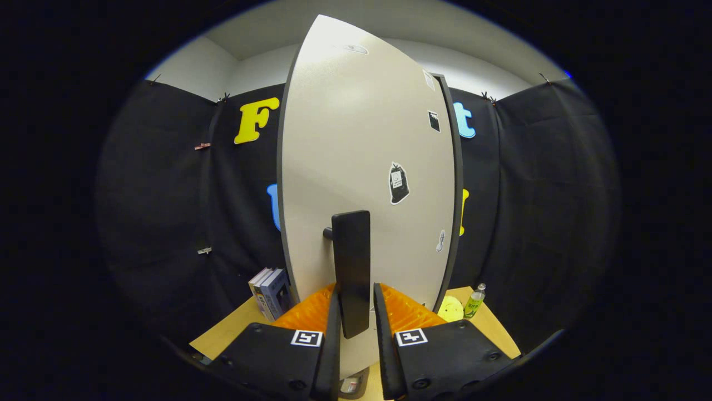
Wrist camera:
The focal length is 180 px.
Q1. Need depth of the yellow-green ball at [450, 308] from the camera. Round it.
A1. 21 inches

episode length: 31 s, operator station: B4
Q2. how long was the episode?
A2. 31 s

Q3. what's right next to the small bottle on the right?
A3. A round yellow object is next to the bottle.

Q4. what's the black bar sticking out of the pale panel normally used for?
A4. It's a handle, used for pulling or opening the panel it's fixed to.

Q5. Compute the depth of the small bottle at [474, 301] in camera coordinates. Round it.
A5. 19 inches

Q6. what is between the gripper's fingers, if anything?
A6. a black handle

